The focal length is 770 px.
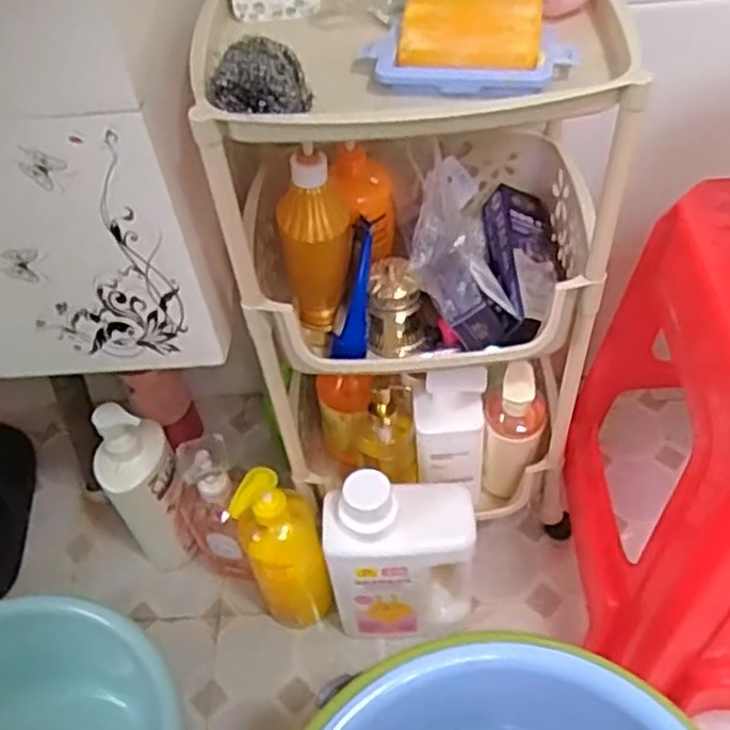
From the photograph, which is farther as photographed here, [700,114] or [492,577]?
[492,577]

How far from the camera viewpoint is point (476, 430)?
0.849 metres

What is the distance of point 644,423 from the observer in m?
1.037

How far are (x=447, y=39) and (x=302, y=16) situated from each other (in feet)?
0.494

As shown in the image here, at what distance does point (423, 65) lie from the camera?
22.25 inches

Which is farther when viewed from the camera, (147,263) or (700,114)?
(700,114)

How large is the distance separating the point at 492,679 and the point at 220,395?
2.189ft

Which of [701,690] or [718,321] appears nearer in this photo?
[718,321]

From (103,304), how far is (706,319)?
1.571ft

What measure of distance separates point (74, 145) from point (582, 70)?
15.09 inches

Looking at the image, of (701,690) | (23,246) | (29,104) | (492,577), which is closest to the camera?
(29,104)

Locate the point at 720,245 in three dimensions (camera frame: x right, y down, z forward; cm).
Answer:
(27.9, -9.4, 59.8)

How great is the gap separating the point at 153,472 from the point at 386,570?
0.285 metres

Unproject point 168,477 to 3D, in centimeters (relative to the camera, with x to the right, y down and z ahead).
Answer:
(-22.3, 12.9, 87.6)

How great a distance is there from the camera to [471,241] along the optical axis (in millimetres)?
829

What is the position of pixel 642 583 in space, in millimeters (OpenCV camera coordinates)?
(253, 200, 688)

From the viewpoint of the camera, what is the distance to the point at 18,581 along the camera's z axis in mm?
974

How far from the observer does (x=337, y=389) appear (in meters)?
0.926

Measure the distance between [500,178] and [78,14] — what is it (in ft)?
1.568

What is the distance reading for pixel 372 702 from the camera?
54.5cm

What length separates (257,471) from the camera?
28.94 inches

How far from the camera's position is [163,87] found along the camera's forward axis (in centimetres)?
56.8

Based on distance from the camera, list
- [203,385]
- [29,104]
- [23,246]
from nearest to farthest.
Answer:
[29,104] → [23,246] → [203,385]
